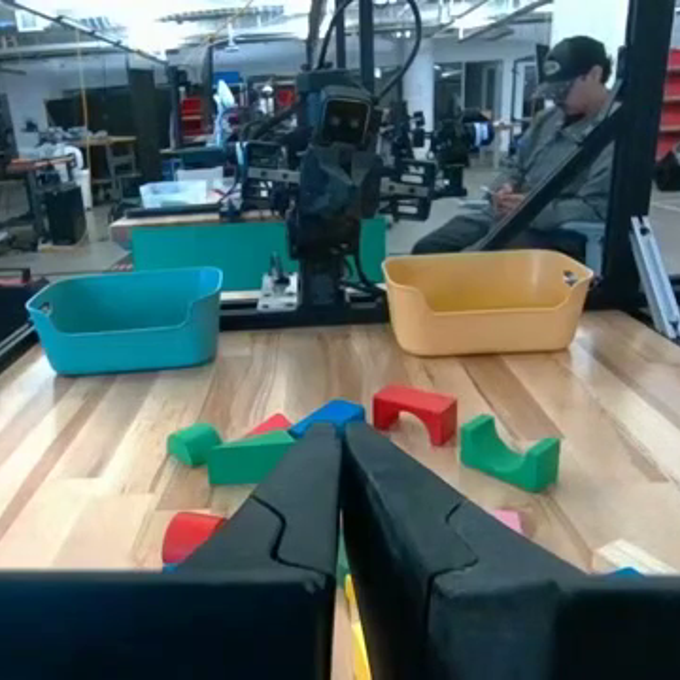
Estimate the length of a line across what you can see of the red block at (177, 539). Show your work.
Real size ~ 3.4 cm
Edges: (162, 555), (204, 514)
Apparent size = sqrt((204 - 162)**2 + (555 - 514)**2) = 59 px
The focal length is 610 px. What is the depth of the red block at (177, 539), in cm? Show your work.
Depth = focal length * real size / apparent size = 610 * 3.4 / 59 = 35.2 cm
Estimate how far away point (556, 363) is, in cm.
60.0
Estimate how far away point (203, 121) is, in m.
3.821
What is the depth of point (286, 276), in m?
0.893
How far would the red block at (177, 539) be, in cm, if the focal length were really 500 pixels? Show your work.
Depth = focal length * real size / apparent size = 500 * 3.4 / 59 = 28.8 cm
